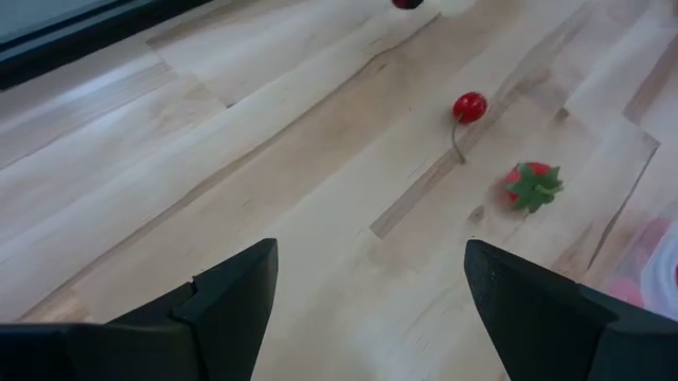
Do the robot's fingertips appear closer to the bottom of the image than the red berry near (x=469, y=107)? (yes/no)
yes

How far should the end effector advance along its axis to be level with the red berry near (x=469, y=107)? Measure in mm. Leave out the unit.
176

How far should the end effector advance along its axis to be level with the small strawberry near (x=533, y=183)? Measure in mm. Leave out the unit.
129

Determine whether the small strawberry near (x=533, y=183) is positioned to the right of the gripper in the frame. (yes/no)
yes

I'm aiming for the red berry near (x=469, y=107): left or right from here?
right

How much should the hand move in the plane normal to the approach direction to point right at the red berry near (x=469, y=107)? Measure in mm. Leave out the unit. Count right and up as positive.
88, 28

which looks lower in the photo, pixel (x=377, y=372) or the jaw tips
pixel (x=377, y=372)

